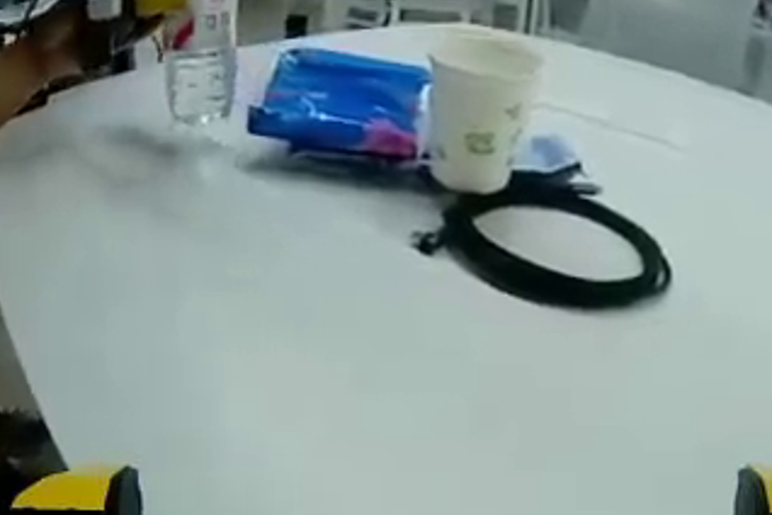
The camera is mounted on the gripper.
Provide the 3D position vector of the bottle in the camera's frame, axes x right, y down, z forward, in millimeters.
(-179, -154, 366)
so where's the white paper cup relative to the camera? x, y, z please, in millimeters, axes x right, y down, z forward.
(25, -55, 311)
